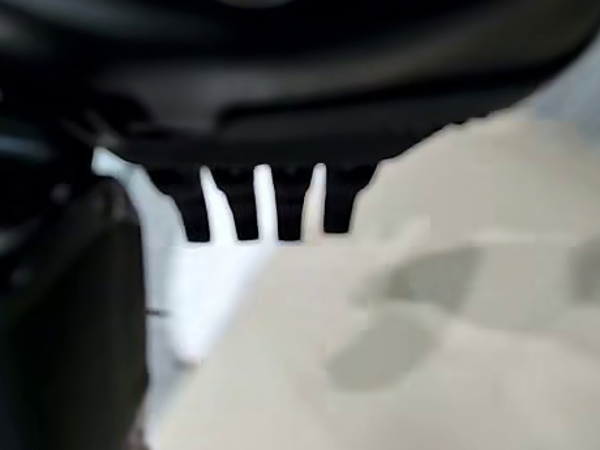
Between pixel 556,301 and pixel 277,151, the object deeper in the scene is pixel 556,301.
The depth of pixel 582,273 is 191 millimeters.
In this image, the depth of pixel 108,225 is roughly 69 millimeters.
